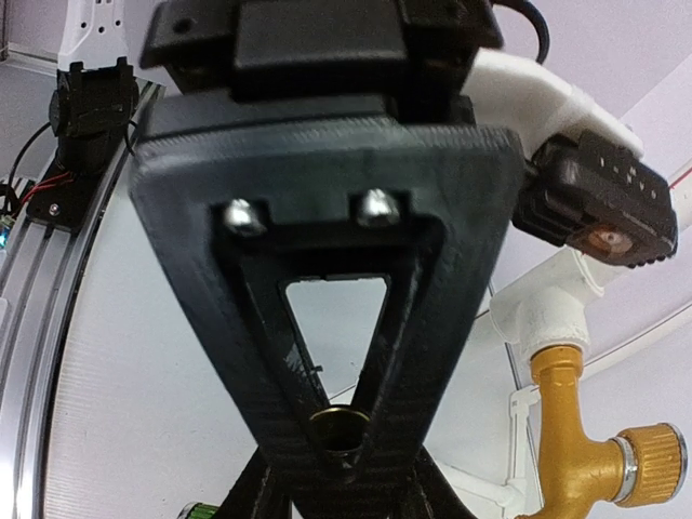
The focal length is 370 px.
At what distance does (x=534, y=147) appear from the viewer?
96mm

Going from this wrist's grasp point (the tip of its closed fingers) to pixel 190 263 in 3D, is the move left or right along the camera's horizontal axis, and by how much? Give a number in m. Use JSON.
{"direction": "left", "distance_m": 0.022}

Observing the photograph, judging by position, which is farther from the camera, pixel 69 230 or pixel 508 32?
pixel 508 32

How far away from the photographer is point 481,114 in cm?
9.3

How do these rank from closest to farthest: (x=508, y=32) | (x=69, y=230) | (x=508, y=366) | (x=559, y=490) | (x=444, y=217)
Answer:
(x=444, y=217) → (x=559, y=490) → (x=69, y=230) → (x=508, y=32) → (x=508, y=366)

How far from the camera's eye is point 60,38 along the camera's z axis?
15.83 inches

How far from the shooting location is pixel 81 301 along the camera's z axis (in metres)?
0.319

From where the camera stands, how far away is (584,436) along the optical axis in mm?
125

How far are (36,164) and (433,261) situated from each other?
0.505 meters

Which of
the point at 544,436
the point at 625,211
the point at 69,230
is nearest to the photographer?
the point at 625,211

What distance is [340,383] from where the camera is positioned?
43.6cm

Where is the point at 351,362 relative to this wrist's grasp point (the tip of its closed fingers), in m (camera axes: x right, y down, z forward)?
(0.015, 0.079, 0.367)

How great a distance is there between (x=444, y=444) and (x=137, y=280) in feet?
1.468

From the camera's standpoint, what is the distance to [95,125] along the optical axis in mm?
302

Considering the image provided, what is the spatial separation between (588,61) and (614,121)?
2.025ft

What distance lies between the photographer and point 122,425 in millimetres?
282

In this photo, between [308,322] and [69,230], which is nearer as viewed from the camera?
[69,230]

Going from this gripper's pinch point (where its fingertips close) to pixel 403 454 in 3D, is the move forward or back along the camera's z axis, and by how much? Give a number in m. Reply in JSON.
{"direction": "back", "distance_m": 0.030}

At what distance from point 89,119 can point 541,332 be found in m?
0.402

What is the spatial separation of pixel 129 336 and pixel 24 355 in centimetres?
11.2

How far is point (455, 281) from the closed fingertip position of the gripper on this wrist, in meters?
0.068

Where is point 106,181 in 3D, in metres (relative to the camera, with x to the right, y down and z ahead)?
(-0.288, -0.098, 0.395)

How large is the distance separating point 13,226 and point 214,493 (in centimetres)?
34.8

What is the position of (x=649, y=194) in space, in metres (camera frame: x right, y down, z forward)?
(0.090, -0.019, 0.080)

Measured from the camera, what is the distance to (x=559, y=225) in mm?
100

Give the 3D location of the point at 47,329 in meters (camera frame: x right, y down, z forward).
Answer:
(-0.277, 0.066, 0.276)
